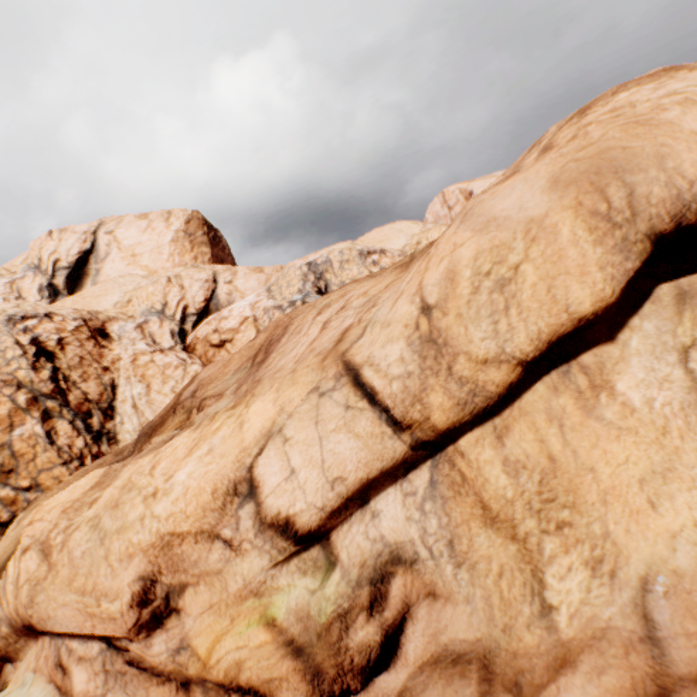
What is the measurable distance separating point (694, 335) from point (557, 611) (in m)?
3.97

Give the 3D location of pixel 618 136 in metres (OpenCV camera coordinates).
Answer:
(3.83, -3.02, 7.03)

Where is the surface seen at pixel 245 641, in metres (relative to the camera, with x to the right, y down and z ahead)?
(-1.54, 4.37, 6.47)

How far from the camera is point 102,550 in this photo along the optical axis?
6.45 meters

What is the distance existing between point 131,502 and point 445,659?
5.01m

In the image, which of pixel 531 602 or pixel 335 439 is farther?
pixel 335 439

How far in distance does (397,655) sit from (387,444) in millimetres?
2859

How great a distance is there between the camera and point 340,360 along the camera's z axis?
24.6 feet

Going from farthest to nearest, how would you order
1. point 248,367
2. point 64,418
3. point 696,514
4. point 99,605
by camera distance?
point 64,418 > point 248,367 > point 99,605 > point 696,514

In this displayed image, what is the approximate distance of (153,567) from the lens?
653cm

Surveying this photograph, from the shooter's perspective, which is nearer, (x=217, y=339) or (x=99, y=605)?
(x=99, y=605)

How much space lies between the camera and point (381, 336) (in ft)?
24.8

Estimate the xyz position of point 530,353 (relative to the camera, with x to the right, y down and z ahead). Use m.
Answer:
(2.42, 0.08, 6.37)

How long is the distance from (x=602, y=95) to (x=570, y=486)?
6.56 metres

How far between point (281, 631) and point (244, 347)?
6554 mm

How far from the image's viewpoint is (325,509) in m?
6.58

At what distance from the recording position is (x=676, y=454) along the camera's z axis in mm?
5834

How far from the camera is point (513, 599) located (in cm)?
588

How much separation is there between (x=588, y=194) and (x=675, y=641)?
5.45 m

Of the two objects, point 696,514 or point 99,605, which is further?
point 99,605

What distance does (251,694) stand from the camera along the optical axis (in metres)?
6.52

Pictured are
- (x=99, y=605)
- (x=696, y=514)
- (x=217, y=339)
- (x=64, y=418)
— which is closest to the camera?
(x=696, y=514)

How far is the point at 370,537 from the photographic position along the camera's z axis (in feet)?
22.0
